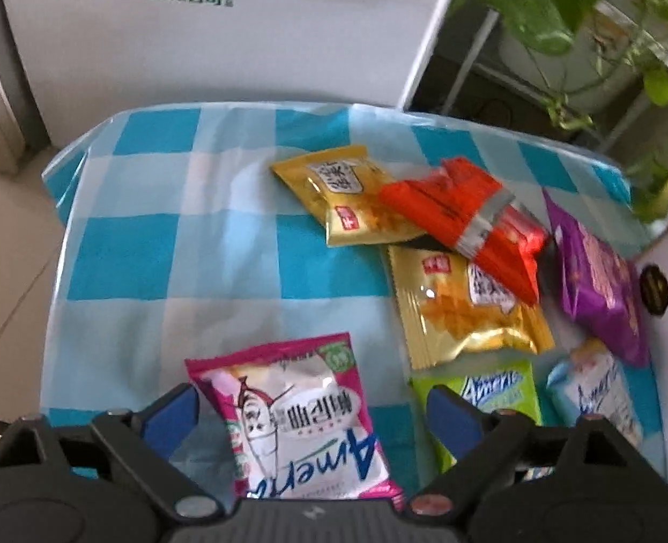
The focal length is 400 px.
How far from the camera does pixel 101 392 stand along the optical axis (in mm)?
149

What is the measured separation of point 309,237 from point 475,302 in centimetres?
9.6

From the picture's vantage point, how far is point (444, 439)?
0.117 meters

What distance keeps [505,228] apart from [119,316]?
19.1 centimetres

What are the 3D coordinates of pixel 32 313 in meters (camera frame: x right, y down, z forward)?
(-0.407, 0.051, 0.427)

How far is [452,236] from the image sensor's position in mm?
189

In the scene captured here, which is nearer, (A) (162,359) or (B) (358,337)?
(A) (162,359)

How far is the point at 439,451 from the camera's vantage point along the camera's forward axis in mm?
160

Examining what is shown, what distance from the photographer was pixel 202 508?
57 millimetres

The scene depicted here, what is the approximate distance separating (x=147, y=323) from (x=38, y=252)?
45.8cm

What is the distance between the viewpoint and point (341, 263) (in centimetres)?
21.2

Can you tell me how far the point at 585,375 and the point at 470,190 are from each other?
0.124 m

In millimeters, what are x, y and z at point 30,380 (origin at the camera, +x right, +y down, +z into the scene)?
(-384, 133, 386)

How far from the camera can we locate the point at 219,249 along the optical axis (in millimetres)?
202

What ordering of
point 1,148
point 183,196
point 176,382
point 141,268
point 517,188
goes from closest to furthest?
point 176,382
point 141,268
point 183,196
point 517,188
point 1,148

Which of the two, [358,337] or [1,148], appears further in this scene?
[1,148]

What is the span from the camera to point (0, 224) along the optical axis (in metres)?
0.474

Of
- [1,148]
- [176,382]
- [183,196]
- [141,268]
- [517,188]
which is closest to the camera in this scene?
[176,382]

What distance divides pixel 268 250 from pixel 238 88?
0.686 ft

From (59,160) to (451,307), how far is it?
0.316 meters

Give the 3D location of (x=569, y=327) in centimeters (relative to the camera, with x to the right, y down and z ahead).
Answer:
(15.2, 3.4, 22.2)

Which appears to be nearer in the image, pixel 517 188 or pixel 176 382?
pixel 176 382

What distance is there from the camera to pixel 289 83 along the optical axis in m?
0.315
